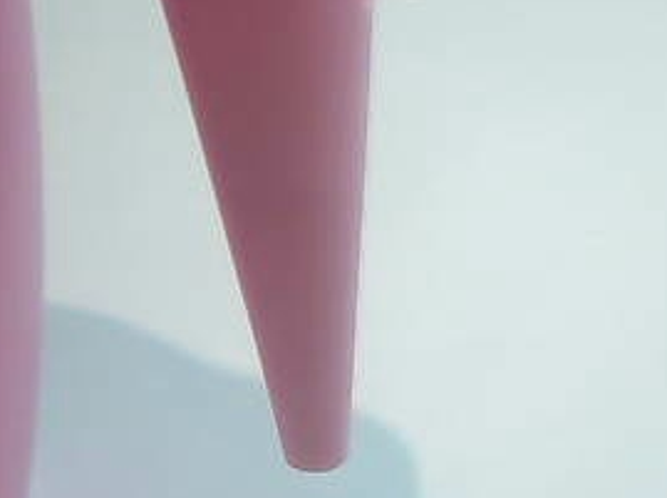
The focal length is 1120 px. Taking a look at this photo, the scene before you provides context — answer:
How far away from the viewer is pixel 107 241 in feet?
1.279

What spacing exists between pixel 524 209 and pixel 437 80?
0.333 ft

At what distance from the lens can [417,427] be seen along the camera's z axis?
0.306 meters

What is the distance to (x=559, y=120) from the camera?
1.412 feet

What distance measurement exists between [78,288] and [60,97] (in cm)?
13.2

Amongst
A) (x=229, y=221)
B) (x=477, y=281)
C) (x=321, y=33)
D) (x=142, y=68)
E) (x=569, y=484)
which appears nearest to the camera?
(x=321, y=33)

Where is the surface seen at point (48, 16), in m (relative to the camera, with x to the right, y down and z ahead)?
(-0.130, -0.108, 0.541)

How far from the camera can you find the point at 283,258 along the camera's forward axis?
0.648 feet

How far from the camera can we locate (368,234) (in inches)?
14.96

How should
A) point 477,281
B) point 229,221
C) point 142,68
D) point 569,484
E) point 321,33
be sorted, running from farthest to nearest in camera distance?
point 142,68 → point 477,281 → point 569,484 → point 229,221 → point 321,33

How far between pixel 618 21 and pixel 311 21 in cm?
36.3

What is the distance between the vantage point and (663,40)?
480mm

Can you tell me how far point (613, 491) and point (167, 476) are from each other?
0.369 feet

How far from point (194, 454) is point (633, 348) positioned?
124 millimetres

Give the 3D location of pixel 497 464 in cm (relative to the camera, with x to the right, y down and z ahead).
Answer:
(4.2, 5.5, 29.3)

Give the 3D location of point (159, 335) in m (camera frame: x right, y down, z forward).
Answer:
(-0.050, 0.025, 0.348)

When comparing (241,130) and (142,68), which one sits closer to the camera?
(241,130)

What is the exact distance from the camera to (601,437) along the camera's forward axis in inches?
11.67

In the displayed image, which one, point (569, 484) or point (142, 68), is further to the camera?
point (142, 68)

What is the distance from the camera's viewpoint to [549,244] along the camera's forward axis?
0.367 metres

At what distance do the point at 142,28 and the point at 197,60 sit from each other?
361 millimetres

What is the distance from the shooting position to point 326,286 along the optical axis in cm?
20.3

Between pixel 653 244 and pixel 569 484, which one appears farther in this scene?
pixel 653 244
